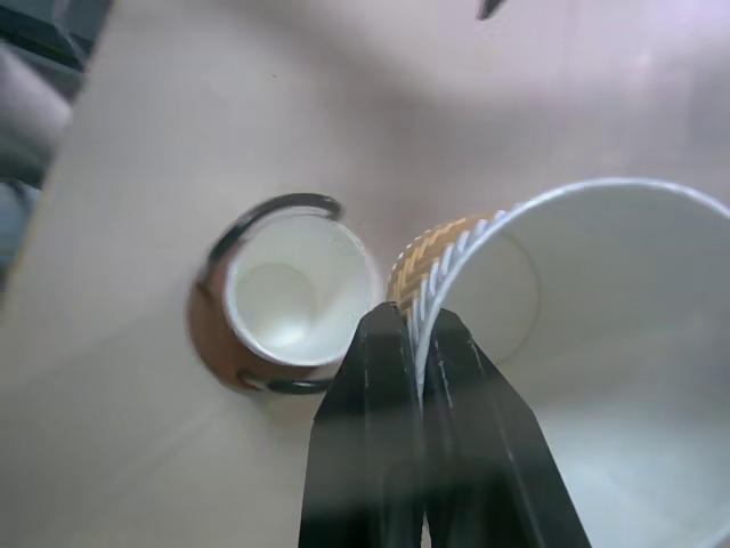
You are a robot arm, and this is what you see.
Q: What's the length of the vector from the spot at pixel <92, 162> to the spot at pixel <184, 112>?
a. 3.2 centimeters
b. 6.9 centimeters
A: b
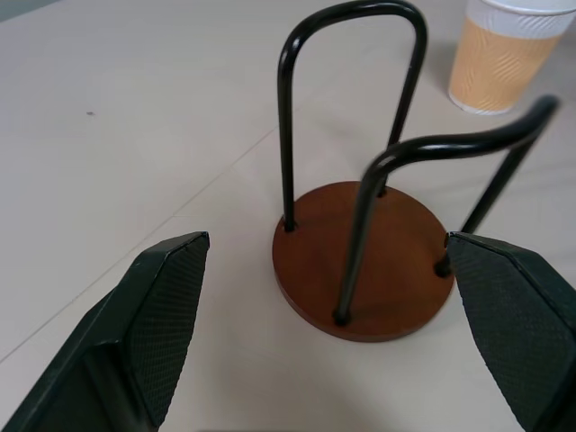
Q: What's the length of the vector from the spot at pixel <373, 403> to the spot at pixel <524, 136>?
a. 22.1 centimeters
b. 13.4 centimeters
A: b
